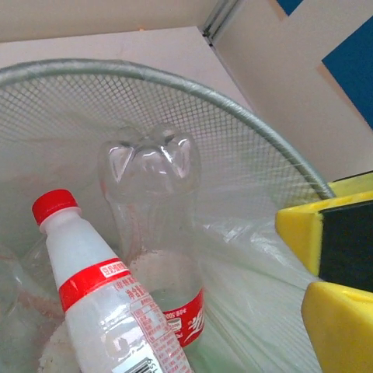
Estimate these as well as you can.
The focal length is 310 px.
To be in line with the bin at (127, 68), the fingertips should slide 1.1 centimeters left.
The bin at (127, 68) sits 16.6 centimeters from the camera.
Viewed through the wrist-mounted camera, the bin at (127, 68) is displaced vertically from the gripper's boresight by 5.8 centimeters up.
